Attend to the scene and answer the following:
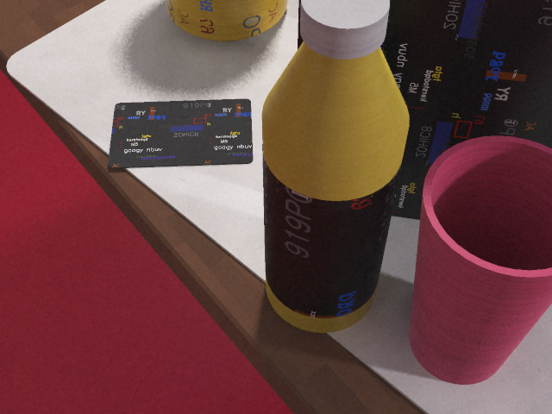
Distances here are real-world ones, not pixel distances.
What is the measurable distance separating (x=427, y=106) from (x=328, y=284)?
0.313ft

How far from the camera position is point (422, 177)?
1.294 ft

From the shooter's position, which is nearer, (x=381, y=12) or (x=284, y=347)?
(x=381, y=12)

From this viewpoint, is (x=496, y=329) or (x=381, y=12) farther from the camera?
(x=496, y=329)

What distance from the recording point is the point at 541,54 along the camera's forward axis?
12.60 inches

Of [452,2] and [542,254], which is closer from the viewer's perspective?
[452,2]

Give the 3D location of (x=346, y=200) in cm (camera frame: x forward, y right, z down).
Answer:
(29.5, 2.7, -0.3)

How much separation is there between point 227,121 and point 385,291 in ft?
0.492

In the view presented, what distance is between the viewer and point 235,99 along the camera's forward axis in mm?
481

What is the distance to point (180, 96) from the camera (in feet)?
1.588

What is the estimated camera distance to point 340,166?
0.919ft

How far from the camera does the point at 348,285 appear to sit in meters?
0.348

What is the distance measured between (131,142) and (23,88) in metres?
0.105

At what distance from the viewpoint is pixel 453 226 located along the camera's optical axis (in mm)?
343

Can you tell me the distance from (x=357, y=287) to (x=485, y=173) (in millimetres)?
79

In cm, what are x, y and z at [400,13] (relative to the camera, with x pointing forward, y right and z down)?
(31.6, 5.2, -8.1)

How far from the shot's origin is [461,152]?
0.307 m
